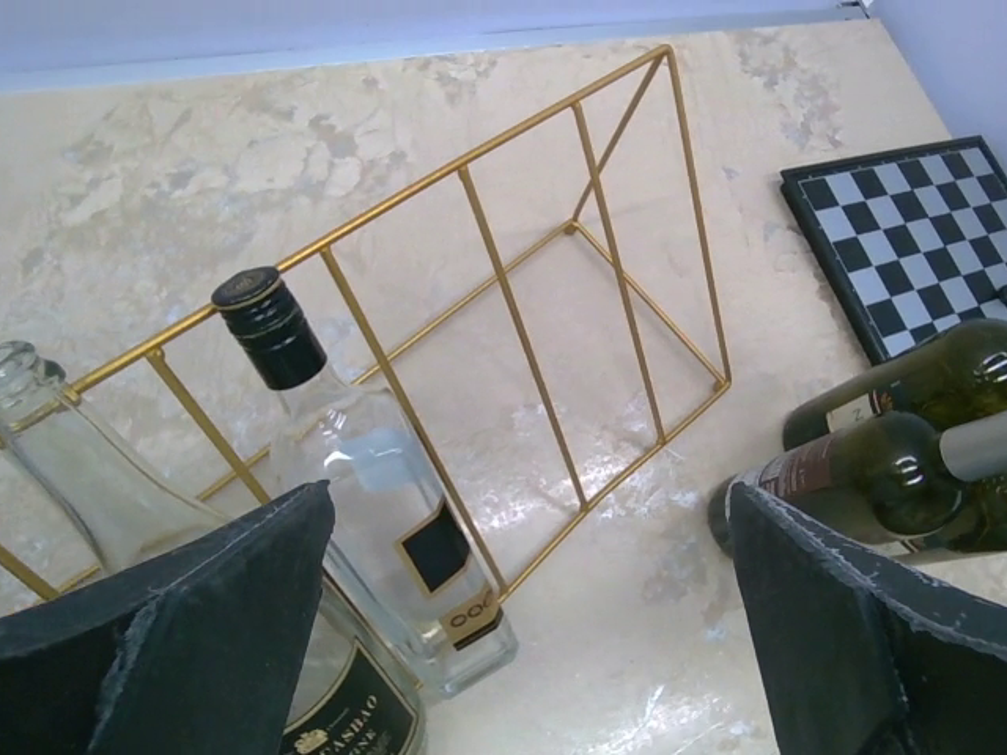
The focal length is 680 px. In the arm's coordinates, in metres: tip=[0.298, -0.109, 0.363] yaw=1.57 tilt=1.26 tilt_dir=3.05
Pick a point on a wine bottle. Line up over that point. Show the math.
Wine bottle: at (877, 478)
Spot straight below the gripper: (430, 596)
Gap right in the picture ≈ 0.233 m
Gap up in the picture ≈ 0.062 m
Picture right, in the arm's axes = (cos(yaw), sin(yaw)) = (cos(1.57), sin(1.57)) = (0.001, 1.000)
Picture up, in the arm's axes = (-sin(yaw), cos(yaw)) = (-1.000, 0.001)
Move = gap right × picture right + gap up × picture up = 0.233 × (0.001, 1.000) + 0.062 × (-1.000, 0.001) = (-0.062, 0.233) m
Goal = tip + move = (0.298, -0.109) + (-0.062, 0.233) = (0.236, 0.124) m
Distance to move = √((-0.062)² + 0.233²) = 0.241 m
Lined up before moving (within 0.02 m)? 0.241 ≥ 0.02, so no
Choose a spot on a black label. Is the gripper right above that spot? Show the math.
Black label: at (436, 551)
Spot straight below the gripper: (430, 596)
Gap right in the picture ≈ 0.000 m
Gap up in the picture ≈ 0.020 m
Picture right, in the arm's axes = (cos(yaw), sin(yaw)) = (cos(1.57), sin(1.57)) = (0.001, 1.000)
Picture up, in the arm's axes = (-sin(yaw), cos(yaw)) = (-1.000, 0.001)
Move = gap right × picture right + gap up × picture up = 0.000 × (0.001, 1.000) + 0.020 × (-1.000, 0.001) = (-0.020, 0.000) m
Goal = tip + move = (0.298, -0.109) + (-0.020, 0.000) = (0.278, -0.109) m
Distance to move = √((-0.020)² + 0.000²) = 0.02000 m
Lined up (within 0.02 m)? 0.02000 ≥ 0.02, so no
